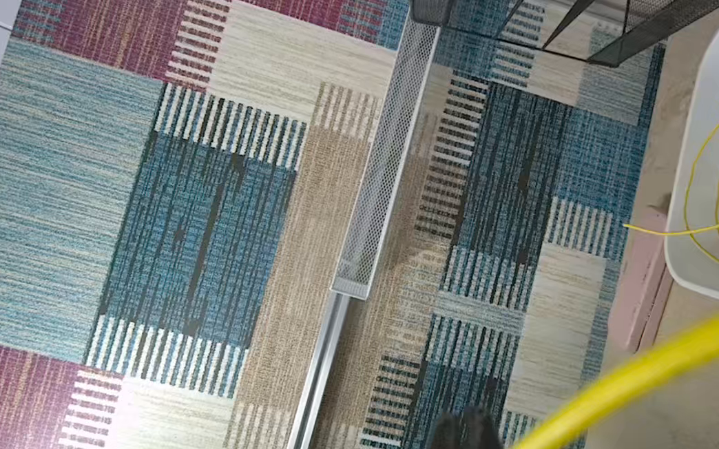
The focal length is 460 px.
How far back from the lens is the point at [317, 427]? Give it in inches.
Approximately 29.9in
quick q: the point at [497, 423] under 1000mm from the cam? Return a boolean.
True
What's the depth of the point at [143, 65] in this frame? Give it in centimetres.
Approximately 75.5cm
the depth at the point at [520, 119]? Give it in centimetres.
Approximately 69.6cm
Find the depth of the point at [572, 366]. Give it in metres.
Approximately 0.708m
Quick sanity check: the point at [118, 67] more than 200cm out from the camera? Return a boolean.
False
